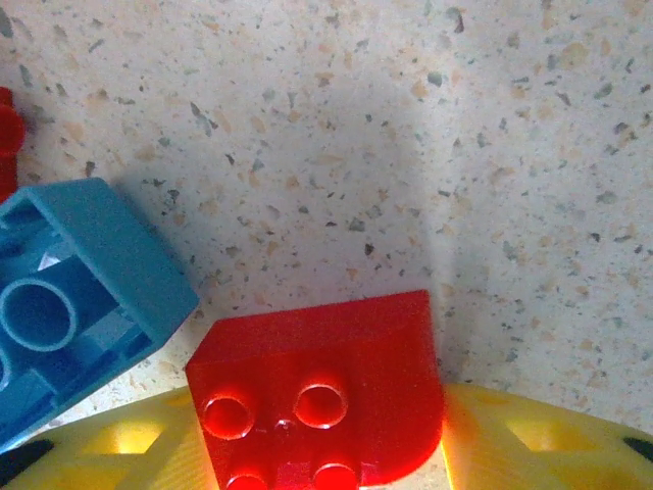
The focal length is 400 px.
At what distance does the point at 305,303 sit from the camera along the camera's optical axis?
87 millimetres

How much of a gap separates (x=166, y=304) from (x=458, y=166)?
63 mm

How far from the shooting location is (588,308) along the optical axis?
86mm

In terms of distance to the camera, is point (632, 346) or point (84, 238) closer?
point (84, 238)

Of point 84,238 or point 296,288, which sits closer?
point 84,238

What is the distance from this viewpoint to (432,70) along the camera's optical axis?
7.5 centimetres

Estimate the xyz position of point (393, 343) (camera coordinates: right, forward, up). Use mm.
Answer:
(12, 72, -17)

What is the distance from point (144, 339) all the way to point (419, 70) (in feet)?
0.23

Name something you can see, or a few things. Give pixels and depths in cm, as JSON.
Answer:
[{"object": "red brick", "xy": [321, 393], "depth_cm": 7.1}, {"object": "light blue brick", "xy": [71, 306], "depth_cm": 6.4}]

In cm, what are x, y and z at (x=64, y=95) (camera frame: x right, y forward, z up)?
(-5.2, 7.7, 3.0)

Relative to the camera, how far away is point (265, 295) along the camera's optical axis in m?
0.09

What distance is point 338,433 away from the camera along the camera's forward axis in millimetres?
74

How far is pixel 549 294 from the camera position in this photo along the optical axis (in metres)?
0.09

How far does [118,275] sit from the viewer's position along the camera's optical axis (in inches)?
2.72

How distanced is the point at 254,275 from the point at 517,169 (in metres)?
0.06

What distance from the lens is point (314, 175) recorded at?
80 millimetres

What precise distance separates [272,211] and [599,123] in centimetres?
6.6
